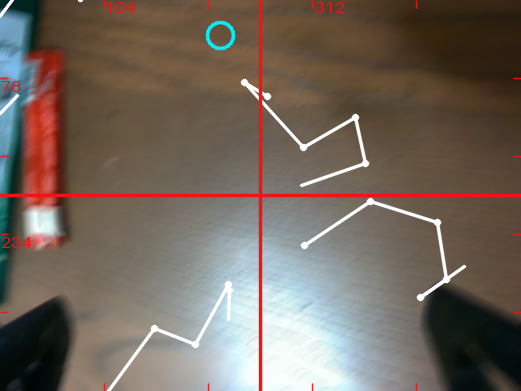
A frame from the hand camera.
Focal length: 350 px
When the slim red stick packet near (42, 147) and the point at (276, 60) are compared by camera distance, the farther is the slim red stick packet near (42, 147).
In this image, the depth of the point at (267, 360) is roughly 243mm.
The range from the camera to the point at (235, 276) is 242mm.
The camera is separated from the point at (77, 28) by 256mm.
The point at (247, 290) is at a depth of 241mm.
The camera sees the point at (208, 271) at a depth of 248mm.
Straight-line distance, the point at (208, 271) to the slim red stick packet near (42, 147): 164mm.
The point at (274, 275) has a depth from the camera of 234mm.
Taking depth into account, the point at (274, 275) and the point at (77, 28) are 233mm apart.
